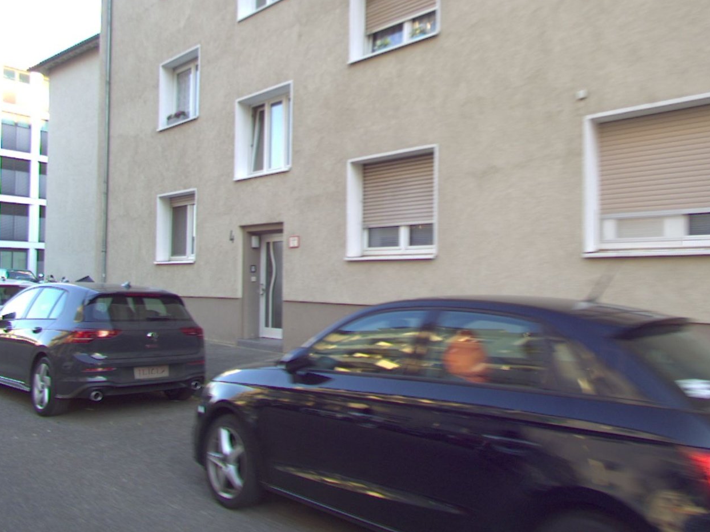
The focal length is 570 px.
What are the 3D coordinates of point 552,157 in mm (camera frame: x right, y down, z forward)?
(2350, -1254, 6616)

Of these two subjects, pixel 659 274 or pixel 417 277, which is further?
pixel 417 277

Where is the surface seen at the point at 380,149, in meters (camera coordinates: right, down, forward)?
(0.39, -1.73, 8.64)

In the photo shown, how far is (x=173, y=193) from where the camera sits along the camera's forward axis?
1320 centimetres

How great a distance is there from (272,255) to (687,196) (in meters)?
7.80

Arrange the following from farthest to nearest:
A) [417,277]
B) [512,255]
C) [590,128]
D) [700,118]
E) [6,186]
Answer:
[6,186] → [417,277] → [512,255] → [590,128] → [700,118]

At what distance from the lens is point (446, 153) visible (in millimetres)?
7726

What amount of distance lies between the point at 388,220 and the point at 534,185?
265cm

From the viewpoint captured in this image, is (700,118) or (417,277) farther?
(417,277)

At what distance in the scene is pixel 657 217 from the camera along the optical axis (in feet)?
19.8

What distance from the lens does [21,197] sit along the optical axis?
153ft

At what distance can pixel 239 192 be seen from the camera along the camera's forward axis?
11313mm

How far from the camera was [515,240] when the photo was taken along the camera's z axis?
22.9ft

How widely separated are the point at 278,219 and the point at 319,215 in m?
1.11

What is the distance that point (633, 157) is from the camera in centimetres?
620

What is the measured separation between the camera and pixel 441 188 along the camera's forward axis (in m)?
7.81

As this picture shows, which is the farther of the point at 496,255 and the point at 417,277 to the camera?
the point at 417,277

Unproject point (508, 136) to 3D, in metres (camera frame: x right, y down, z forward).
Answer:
(1.95, -1.60, 7.08)

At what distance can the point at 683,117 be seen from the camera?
5.90m

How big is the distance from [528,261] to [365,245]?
3.11 metres

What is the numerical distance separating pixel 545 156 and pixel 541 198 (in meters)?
0.49

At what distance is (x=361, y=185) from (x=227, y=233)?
358 centimetres

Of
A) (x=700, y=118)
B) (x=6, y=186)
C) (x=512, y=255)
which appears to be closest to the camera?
(x=700, y=118)
